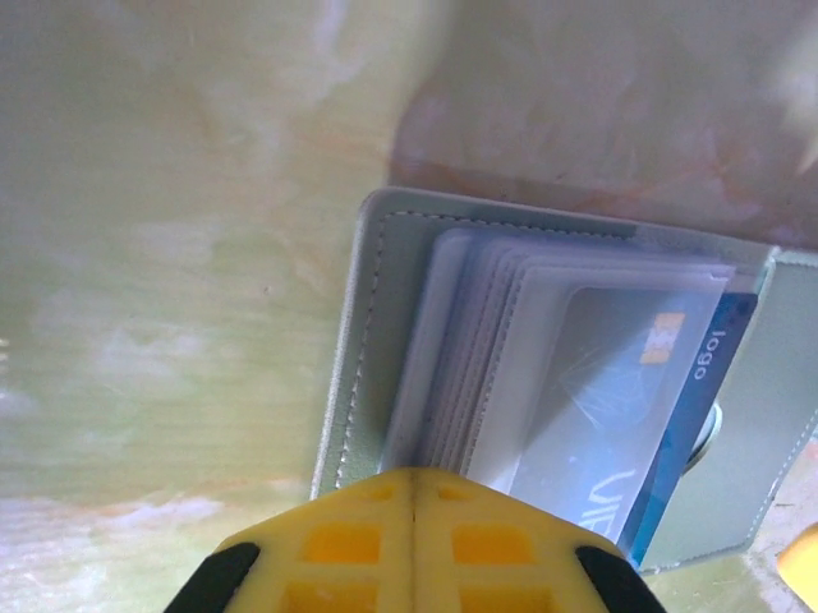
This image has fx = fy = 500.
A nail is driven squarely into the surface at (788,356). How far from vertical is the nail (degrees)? approximately 3°
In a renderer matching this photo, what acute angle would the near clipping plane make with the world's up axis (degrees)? approximately 57°
